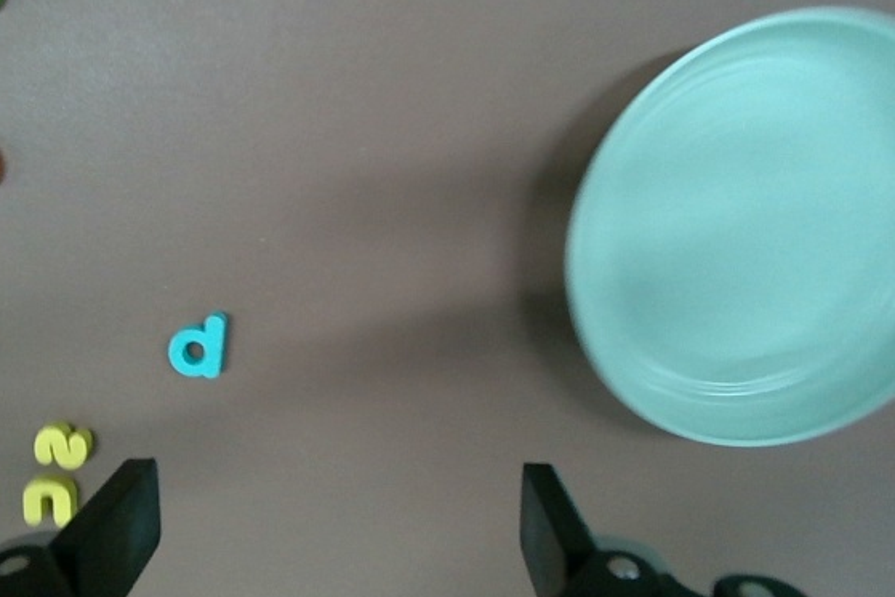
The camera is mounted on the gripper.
Where is the blue plate located at (729, 269) left-right relative to the gripper fingers, and how far? No need to be exact.
right by 0.18 m

How much more forward travel do the fingers need to be level with the blue plate located at (729, 269)? No need to be exact.
0.14 m

